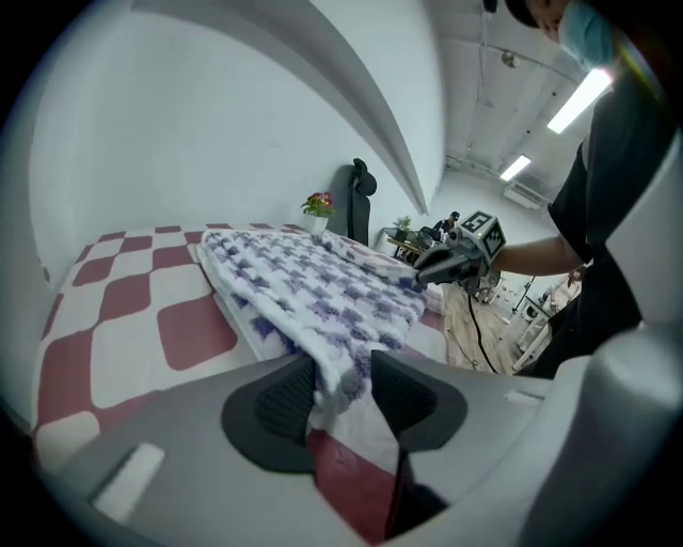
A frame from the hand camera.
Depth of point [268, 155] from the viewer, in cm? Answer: 48.0
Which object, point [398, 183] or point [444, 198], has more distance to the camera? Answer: point [444, 198]
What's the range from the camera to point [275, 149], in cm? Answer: 48.7
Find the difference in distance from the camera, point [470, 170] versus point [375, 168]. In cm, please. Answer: 207.1
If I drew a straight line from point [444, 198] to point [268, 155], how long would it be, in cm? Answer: 469.6
